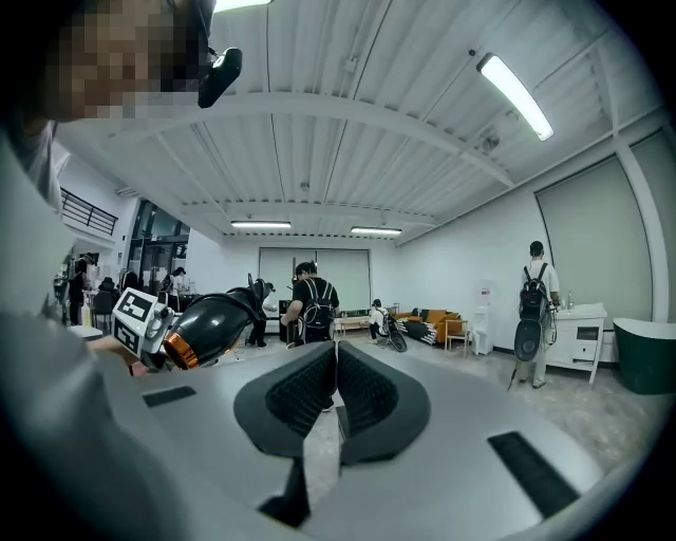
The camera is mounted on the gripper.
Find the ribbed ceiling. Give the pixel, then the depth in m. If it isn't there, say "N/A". (349,136), 1.46 meters
